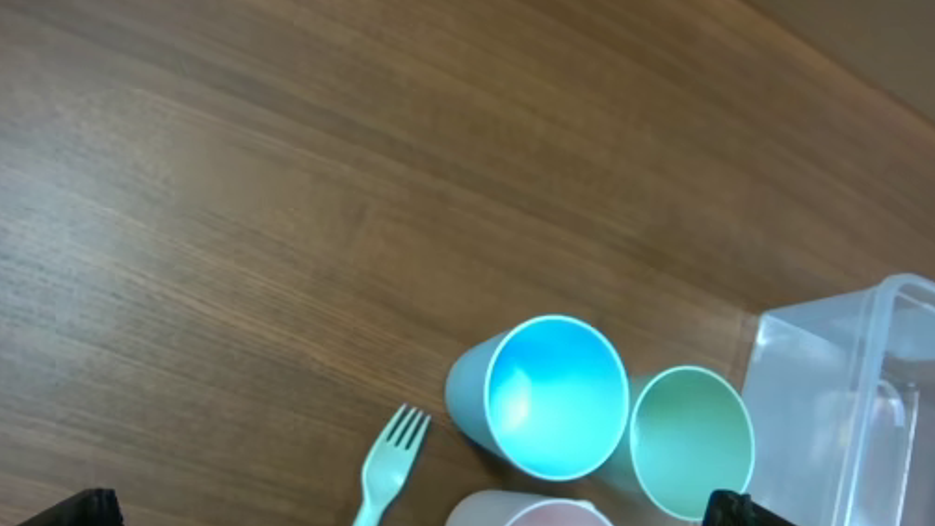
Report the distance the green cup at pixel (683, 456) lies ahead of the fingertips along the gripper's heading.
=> 7.6 in
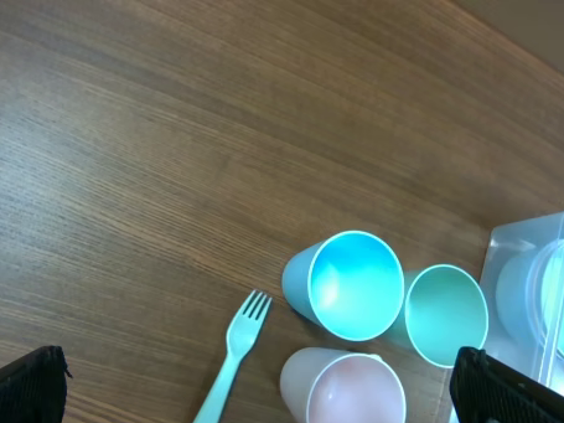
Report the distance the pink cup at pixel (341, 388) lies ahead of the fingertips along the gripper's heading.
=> 5.5 in
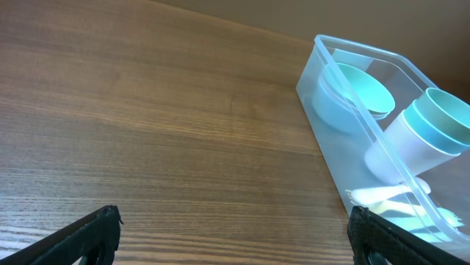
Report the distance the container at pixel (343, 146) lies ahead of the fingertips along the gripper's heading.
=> 7.2 in
